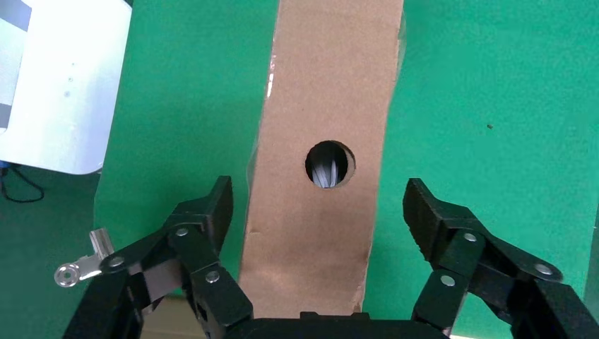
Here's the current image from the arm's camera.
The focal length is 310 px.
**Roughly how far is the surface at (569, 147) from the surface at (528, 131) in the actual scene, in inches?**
2.1

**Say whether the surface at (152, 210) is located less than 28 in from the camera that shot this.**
Yes.

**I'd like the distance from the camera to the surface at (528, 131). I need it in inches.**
15.0

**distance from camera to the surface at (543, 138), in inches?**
14.9

